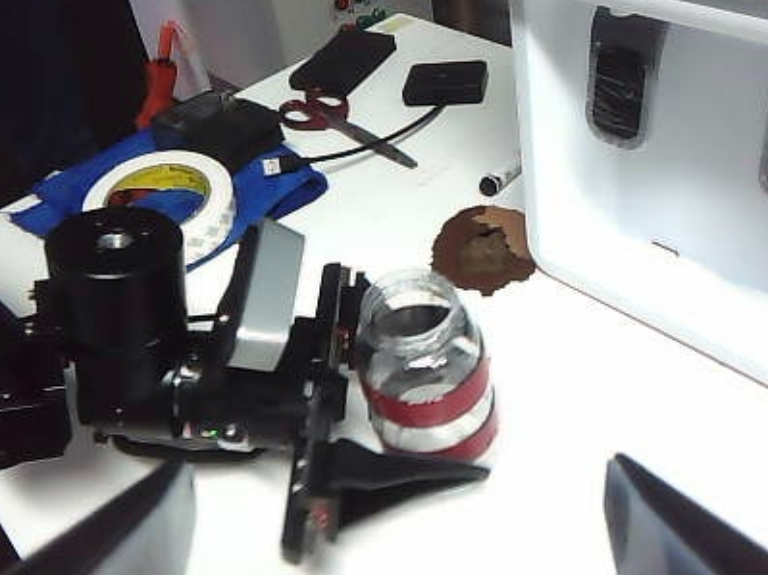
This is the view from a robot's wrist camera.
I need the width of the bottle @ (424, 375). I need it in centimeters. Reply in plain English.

Around 6.1 cm across.

